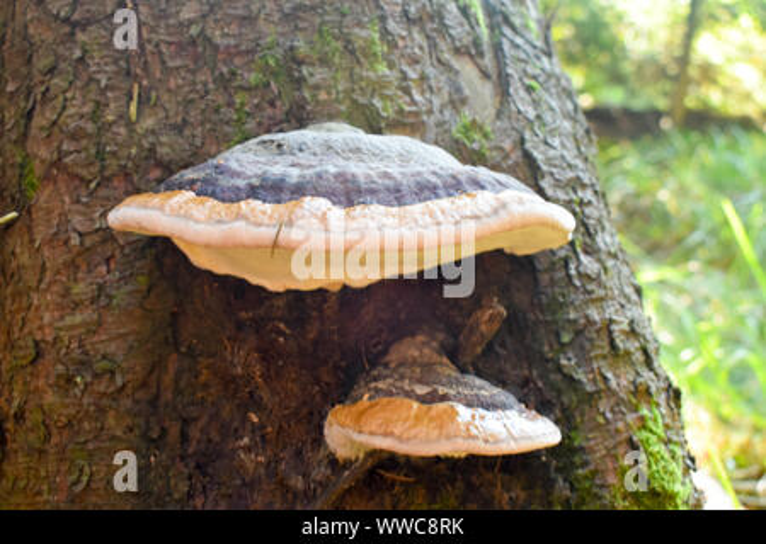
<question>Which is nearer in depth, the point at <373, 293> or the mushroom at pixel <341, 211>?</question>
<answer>the mushroom at pixel <341, 211></answer>
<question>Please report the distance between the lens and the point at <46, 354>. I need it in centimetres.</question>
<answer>43.2 centimetres</answer>
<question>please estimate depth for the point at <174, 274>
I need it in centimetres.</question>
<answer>43.9 centimetres</answer>
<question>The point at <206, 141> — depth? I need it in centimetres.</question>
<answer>44.6 centimetres</answer>
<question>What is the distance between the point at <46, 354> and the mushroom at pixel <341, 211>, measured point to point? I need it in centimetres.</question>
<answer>23.1 centimetres</answer>
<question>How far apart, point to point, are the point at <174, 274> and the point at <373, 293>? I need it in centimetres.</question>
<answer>11.9 centimetres</answer>
